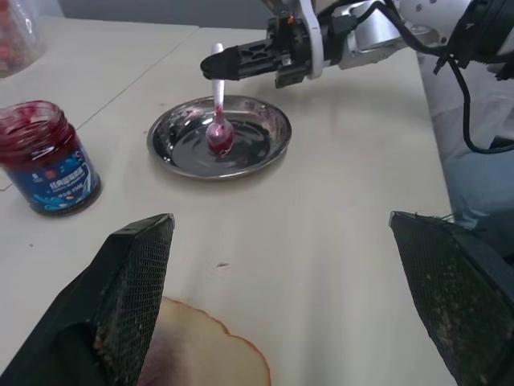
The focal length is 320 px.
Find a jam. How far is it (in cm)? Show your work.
Location: (45, 160)
Opposite edges: (16, 105), (71, 213)
Size in the image = sqrt((71 - 16)^2 + (213 - 105)^2) = 121 px
Physical size: about 9.0 cm
Distance = focal length * physical size / size in the image = 320 * 9.0 / 121 = 23.8 cm
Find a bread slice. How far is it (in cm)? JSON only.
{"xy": [193, 351], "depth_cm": 17.2}
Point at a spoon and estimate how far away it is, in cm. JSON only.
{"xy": [220, 130], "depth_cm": 31.1}
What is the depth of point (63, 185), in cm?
24.6
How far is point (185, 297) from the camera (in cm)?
20.8
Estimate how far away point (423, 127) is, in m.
0.338
